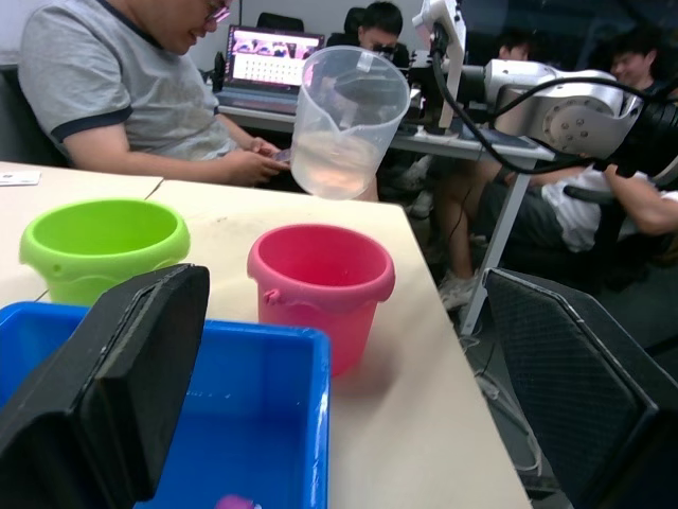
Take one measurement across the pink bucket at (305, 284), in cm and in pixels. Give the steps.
Physical span ≈ 10.7 cm
Edge pixels: (249, 257), (373, 317)
Span in the image = √((373 - 249)² + (317 - 257)²) = 138 px
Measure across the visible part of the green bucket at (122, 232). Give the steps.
Physical span ≈ 12.1 cm
Edge pixels: (39, 272), (171, 209)
Span in the image = √((171 - 39)² + (272 - 209)²) = 146 px
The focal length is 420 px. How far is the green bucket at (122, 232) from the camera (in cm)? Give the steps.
Distance from the camera = focal length × physical span / span in the image = 420 × 12.1 / 146 = 34.8 cm
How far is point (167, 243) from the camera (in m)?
0.321
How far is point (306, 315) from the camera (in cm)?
30.5
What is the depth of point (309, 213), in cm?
67.4
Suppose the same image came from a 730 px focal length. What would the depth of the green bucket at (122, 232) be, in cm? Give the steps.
Distance from the camera = focal length × physical span / span in the image = 730 × 12.1 / 146 = 60.5 cm
